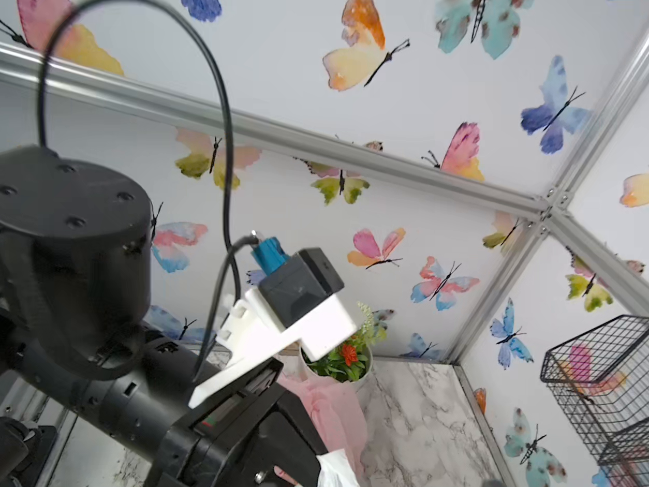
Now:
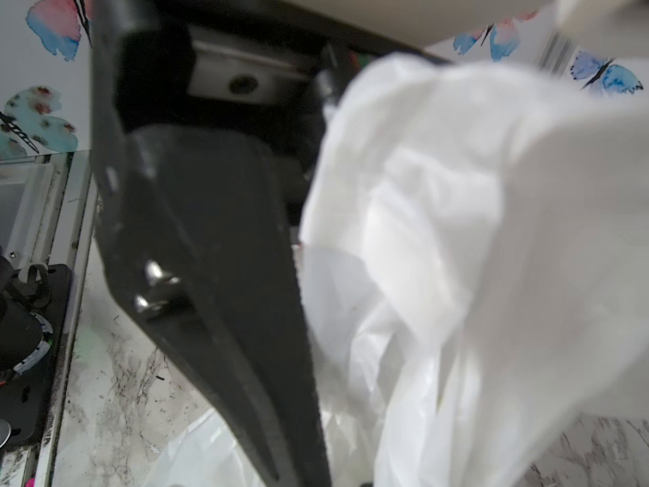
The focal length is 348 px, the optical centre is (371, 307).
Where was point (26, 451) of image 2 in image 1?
out of view
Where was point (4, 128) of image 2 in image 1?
hidden
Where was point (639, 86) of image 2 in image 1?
[531, 359]
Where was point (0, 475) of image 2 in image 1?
out of view
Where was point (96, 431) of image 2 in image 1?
out of view
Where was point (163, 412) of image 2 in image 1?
out of view
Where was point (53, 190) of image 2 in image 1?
hidden
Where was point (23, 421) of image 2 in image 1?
out of view
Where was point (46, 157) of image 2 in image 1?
hidden
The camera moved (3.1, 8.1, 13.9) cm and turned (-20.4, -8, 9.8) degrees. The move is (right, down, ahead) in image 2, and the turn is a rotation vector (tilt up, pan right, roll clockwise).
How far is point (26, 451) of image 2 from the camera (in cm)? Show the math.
Same point in image 1: out of view, so can't triangulate
Estimated depth: about 33.6 cm
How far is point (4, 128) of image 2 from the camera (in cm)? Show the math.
Same point in image 1: hidden, so can't triangulate
Estimated depth: about 47.5 cm
